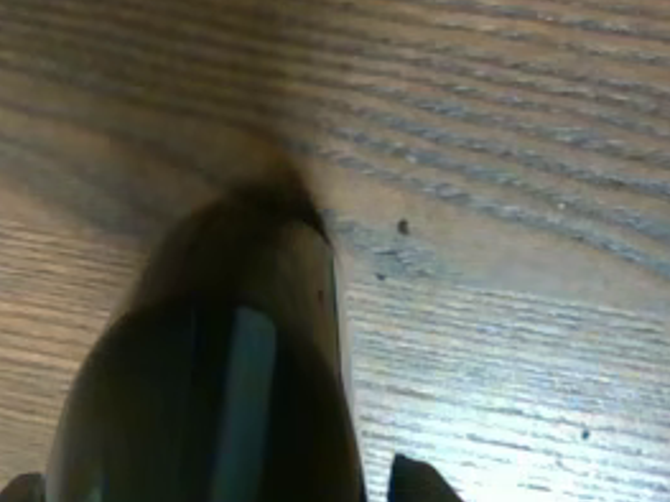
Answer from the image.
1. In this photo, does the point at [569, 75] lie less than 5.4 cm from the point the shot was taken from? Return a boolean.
false
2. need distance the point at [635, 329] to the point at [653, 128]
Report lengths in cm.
roughly 3.3 cm
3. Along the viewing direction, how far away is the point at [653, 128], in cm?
roughly 13.7 cm
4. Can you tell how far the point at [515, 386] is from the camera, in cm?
roughly 15.0 cm
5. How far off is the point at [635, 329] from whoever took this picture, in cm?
roughly 14.7 cm
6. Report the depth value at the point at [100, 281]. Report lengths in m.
roughly 0.143 m
